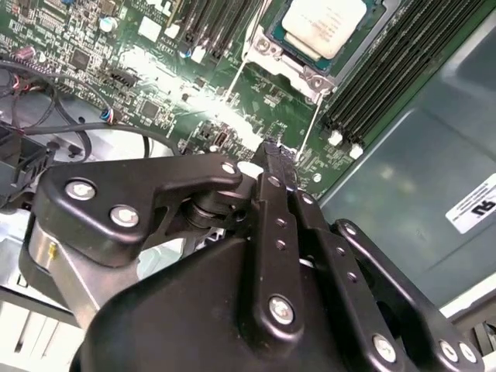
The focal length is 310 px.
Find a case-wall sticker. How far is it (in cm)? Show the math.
Location: (474, 202)
Edge pixels: (469, 194), (488, 216)
Apparent span = sqrt((488 - 469)**2 + (216 - 194)**2) = 29 px
Actual span ~ 1.4 cm
Depth = focal length * actual span / apparent span = 310 * 1.4 / 29 = 15.0 cm
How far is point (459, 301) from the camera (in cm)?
12.2
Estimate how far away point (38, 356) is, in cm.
48.0
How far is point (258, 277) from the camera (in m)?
0.068
